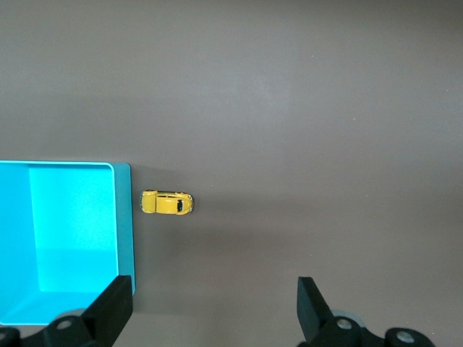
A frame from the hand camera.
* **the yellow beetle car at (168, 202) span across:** 1.8 in.
